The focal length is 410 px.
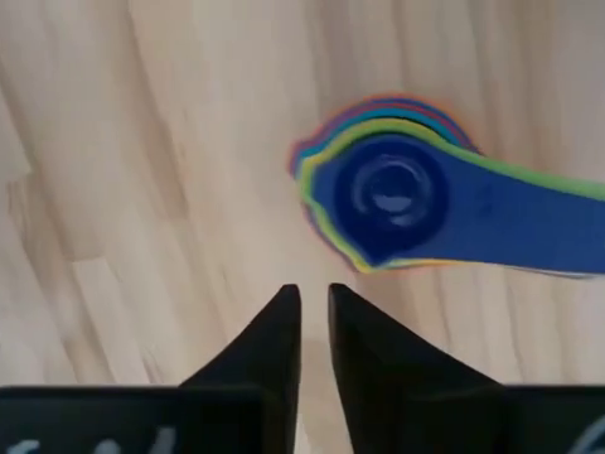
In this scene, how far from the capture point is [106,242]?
32.2cm

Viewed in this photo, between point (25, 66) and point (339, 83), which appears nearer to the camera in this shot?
point (339, 83)

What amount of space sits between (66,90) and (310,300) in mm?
234

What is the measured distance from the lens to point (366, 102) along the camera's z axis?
0.236 meters

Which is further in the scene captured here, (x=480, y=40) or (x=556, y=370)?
(x=556, y=370)

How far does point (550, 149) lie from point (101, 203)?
30.1 cm

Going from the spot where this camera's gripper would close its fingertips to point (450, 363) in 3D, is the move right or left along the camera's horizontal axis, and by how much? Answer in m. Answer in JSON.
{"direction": "right", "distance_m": 0.019}

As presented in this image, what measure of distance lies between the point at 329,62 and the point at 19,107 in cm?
24.8

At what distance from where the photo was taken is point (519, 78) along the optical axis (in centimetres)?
21.2

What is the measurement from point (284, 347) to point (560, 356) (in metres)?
0.242

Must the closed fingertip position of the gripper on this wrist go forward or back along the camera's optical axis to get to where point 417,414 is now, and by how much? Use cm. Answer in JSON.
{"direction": "back", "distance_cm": 5.3}

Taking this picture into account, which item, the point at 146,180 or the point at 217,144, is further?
the point at 146,180

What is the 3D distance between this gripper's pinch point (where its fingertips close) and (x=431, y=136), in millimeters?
94

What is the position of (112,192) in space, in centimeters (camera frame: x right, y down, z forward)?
(-14.5, -2.7, 30.5)

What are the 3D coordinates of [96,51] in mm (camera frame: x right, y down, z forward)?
(-142, -121, 273)

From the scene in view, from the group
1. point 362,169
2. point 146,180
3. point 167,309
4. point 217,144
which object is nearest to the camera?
point 362,169

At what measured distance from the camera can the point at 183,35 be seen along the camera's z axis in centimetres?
25.4

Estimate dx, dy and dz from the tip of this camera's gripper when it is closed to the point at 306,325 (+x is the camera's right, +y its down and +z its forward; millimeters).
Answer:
(-1, 51, 182)

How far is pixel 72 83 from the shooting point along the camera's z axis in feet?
0.941

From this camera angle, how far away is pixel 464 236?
0.562 feet

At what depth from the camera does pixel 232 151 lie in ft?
0.879

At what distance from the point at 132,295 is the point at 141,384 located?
9.0 cm

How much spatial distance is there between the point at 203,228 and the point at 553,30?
0.232 metres

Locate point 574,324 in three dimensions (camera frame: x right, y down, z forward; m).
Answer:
(0.155, 0.056, 0.241)

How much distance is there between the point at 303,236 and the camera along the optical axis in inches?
10.69

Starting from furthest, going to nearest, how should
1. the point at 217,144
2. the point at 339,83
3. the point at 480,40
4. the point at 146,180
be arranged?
the point at 146,180, the point at 217,144, the point at 339,83, the point at 480,40

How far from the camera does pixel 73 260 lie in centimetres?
33.8
